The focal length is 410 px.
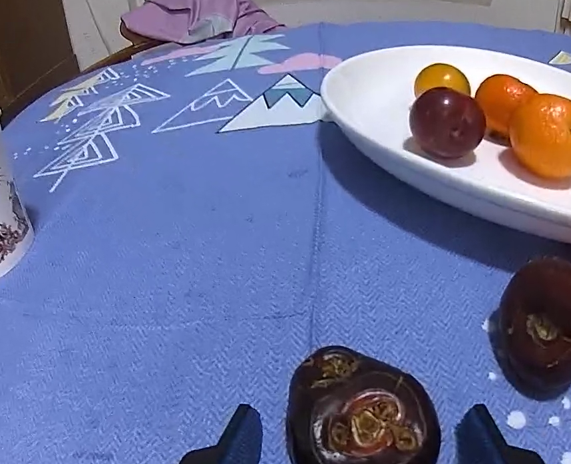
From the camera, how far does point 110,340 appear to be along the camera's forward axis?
15.3cm

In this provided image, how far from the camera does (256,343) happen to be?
14.3 centimetres

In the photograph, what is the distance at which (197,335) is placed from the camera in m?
0.15

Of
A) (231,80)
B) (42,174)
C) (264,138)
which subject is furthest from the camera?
(231,80)

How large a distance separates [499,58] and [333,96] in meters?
0.19

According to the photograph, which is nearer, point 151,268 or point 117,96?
point 151,268

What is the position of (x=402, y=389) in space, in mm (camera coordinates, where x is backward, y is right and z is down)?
(-100, 31, 42)

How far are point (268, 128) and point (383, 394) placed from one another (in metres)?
0.21

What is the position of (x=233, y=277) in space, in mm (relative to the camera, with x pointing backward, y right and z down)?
(-170, -22, 18)

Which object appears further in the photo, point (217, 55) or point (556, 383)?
point (217, 55)

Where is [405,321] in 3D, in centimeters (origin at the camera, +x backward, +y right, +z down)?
(-14.2, 4.4, 3.2)

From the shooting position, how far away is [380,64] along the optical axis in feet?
0.94

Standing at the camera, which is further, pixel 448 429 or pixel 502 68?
pixel 502 68

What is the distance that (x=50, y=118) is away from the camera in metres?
0.39

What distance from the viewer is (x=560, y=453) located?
9.4 cm

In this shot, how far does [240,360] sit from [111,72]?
46.8 centimetres

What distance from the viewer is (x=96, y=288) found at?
17.8 cm

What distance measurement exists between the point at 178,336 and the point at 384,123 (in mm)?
176

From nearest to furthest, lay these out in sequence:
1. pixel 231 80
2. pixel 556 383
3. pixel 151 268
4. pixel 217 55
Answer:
pixel 556 383, pixel 151 268, pixel 231 80, pixel 217 55

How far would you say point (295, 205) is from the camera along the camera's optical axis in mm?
203

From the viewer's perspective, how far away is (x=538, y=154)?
17.6cm

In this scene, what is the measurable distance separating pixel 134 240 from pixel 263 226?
6.8 cm

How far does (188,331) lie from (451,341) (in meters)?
0.10
